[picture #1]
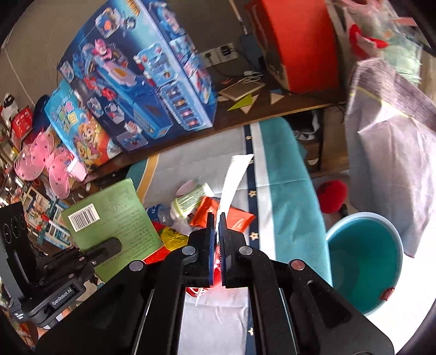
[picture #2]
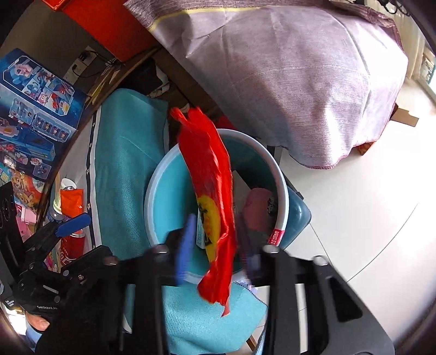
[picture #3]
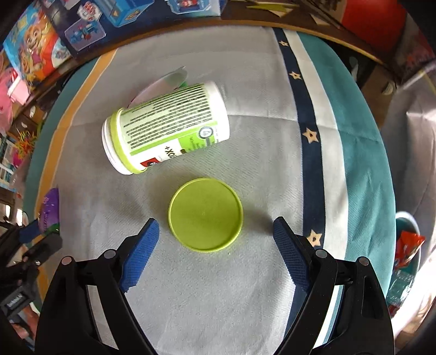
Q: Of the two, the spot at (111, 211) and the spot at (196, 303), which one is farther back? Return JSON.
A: {"answer": "spot at (111, 211)"}
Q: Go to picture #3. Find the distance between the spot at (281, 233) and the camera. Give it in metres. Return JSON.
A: {"answer_m": 0.099}
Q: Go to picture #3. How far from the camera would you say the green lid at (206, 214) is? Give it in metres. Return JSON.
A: {"answer_m": 0.117}
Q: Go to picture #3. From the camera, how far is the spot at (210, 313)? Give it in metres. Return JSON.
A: {"answer_m": 0.102}
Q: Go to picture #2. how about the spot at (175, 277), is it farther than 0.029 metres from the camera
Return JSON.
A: {"answer": true}
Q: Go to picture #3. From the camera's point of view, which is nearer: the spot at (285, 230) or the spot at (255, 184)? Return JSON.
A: {"answer": "spot at (285, 230)"}
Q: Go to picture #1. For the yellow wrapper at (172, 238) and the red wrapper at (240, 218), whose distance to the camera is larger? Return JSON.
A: {"answer": "red wrapper"}
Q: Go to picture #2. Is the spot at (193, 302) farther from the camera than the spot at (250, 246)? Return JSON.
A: {"answer": true}
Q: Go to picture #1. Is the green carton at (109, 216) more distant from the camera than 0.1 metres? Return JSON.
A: {"answer": true}
